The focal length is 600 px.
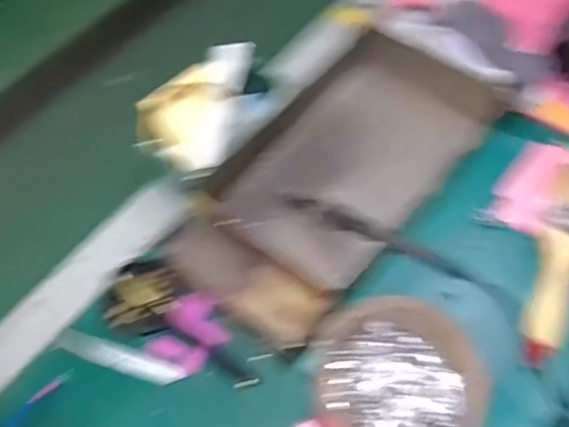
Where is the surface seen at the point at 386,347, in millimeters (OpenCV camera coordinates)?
(85, 112, 502)

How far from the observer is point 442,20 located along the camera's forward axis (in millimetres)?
642

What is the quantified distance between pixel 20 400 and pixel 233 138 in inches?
11.37

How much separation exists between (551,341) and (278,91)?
327 millimetres

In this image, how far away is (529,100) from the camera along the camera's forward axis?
61.1 centimetres

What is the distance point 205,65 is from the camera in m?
0.572

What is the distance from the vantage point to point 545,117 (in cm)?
61.4

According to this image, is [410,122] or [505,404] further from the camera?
[410,122]

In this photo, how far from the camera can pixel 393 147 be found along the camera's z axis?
0.578m

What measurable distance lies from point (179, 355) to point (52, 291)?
0.465ft

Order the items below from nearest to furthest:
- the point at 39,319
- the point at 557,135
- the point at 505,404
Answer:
the point at 505,404, the point at 39,319, the point at 557,135

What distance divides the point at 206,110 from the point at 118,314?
0.656 ft

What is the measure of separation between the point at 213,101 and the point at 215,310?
0.193m

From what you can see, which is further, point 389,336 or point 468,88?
point 468,88

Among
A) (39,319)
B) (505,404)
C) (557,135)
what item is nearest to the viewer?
(505,404)

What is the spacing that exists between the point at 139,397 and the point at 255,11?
0.494 meters

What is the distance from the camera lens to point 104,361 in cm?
50.5

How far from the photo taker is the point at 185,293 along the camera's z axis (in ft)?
1.723

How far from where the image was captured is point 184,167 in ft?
1.864

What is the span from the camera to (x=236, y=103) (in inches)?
22.44

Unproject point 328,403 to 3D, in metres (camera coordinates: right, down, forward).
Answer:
(0.035, 0.150, 0.476)

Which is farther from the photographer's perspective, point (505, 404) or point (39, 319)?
point (39, 319)

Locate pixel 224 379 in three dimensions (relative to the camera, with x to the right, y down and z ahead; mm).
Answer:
(-49, 137, 497)
